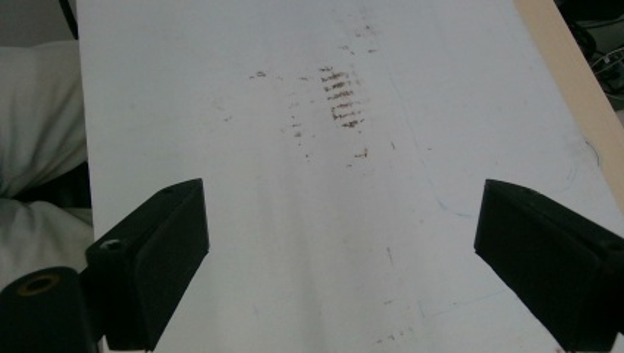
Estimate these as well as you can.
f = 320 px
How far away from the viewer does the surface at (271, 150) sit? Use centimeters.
approx. 29.8 centimeters
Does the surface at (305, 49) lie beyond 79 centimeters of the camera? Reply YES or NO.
NO
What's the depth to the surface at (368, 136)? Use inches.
approx. 12.5 inches
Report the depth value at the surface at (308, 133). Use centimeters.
approx. 30.9 centimeters
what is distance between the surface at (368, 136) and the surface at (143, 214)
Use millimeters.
approx. 266 millimeters
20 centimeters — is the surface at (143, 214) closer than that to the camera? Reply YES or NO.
YES
